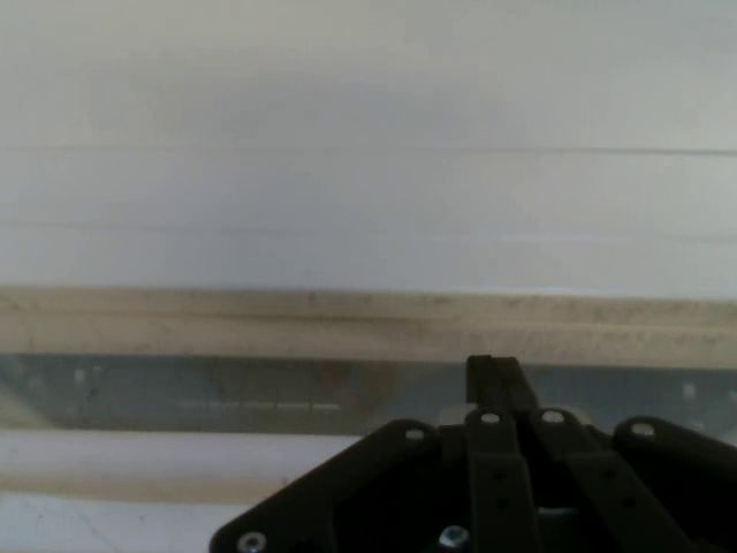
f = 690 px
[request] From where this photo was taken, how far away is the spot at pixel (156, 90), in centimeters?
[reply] approximately 26.7cm
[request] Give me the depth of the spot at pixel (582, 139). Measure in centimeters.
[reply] approximately 25.3cm
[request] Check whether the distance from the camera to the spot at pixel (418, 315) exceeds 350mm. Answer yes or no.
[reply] no
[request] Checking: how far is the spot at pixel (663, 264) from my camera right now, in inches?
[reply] approximately 9.0in
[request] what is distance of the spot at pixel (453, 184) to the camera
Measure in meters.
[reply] approximately 0.244m
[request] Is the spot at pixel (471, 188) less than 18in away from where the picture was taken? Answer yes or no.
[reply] yes
